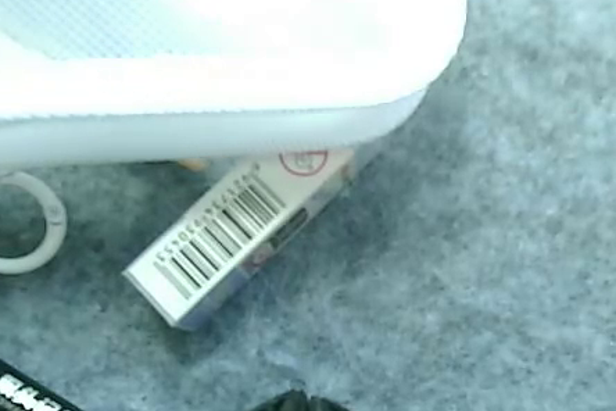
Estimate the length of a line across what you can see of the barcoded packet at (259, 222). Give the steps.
Physical size: about 1.9 cm
Endpoints: (219, 179), (282, 247)
Apparent size = sqrt((282 - 219)^2 + (247 - 179)^2) = 93 px
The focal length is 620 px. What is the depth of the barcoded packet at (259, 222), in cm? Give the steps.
Distance = focal length * physical size / apparent size = 620 * 1.9 / 93 = 12.7 cm
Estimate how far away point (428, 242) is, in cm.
13.9
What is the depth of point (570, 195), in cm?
14.0
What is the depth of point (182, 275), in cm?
12.3
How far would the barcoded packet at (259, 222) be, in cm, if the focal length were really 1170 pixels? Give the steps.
Distance = focal length * physical size / apparent size = 1170 * 1.9 / 93 = 23.9 cm
